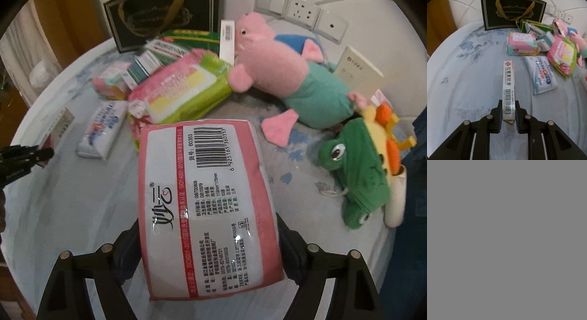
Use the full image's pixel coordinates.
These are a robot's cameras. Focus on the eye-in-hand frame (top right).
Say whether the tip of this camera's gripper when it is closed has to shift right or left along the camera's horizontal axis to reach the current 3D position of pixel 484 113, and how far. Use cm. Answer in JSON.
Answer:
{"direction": "left", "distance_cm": 4.8}

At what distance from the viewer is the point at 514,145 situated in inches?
4.33

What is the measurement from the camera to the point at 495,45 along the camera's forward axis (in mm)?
234

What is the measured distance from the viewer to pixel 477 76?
17.9 cm

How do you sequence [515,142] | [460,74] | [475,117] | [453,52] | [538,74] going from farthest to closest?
1. [453,52]
2. [460,74]
3. [538,74]
4. [475,117]
5. [515,142]

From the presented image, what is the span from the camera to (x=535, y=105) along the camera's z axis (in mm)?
149

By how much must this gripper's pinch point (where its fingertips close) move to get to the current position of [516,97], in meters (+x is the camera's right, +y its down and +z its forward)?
(0.020, -0.002, 0.028)

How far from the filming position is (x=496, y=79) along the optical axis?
0.177m

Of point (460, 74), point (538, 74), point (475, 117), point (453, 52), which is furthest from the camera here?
point (453, 52)

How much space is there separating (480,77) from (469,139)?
0.484ft

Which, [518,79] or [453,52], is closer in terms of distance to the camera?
[518,79]

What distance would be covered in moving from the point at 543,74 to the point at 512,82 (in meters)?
0.094

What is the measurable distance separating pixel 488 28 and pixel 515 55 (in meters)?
0.211

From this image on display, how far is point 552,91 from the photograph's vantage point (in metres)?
0.164

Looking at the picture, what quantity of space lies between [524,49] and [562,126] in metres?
0.222

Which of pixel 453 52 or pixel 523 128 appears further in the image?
pixel 453 52

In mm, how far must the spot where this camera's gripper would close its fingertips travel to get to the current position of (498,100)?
32

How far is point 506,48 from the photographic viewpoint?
0.720 feet

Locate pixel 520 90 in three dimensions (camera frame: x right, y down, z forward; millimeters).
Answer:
(29, 23, 165)

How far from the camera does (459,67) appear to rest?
19.4 cm

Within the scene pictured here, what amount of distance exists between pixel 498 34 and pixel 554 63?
237mm

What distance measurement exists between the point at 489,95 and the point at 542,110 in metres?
0.122

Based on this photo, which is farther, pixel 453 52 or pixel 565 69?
pixel 453 52

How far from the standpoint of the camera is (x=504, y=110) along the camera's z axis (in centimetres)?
9.8

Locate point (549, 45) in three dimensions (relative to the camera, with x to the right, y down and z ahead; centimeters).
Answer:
(12.4, -10.2, 18.0)

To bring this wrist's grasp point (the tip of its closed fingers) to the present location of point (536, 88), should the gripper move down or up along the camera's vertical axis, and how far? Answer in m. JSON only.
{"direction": "up", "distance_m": 0.021}

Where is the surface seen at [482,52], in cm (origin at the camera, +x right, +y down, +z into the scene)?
(-7.6, -8.9, 22.0)
